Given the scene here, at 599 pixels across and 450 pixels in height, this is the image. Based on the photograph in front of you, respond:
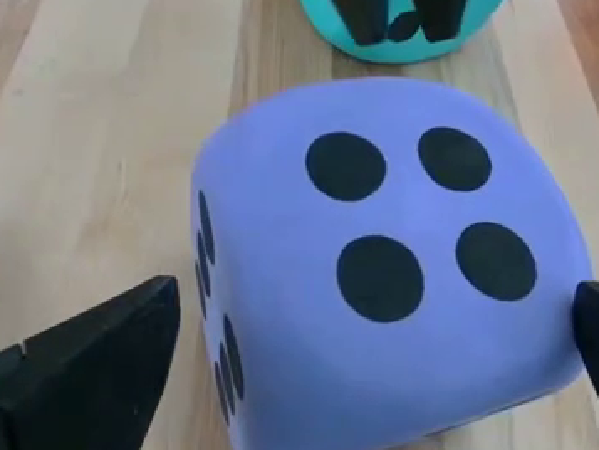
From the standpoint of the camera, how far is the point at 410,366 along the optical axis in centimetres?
9.5

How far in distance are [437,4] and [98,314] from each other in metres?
0.12

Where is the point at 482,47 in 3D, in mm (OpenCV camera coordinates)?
(93, -90, 270)

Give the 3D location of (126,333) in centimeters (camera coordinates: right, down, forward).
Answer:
(-2.7, 1.7, 8.6)

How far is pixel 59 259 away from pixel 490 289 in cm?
14.1

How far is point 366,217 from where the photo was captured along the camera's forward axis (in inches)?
4.20

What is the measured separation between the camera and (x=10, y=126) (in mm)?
209

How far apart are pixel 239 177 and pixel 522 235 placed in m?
0.06

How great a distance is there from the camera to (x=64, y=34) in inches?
9.38

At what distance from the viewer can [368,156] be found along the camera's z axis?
0.374 ft

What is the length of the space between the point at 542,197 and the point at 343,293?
53 millimetres

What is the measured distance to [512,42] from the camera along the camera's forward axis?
0.904ft

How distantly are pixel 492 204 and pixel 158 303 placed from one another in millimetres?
70

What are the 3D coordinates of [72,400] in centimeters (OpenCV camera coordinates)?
(-2.9, 2.3, 7.3)

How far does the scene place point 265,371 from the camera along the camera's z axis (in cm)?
9.6

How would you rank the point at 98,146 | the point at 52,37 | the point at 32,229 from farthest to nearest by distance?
the point at 52,37, the point at 98,146, the point at 32,229

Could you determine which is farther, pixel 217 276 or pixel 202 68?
pixel 202 68

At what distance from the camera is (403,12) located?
0.22 m

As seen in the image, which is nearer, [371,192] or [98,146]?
[371,192]

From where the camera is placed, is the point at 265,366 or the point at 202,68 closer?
the point at 265,366

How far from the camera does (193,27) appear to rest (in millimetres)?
251

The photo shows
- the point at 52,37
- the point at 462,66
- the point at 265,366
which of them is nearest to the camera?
the point at 265,366

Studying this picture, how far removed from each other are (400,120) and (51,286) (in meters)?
0.12
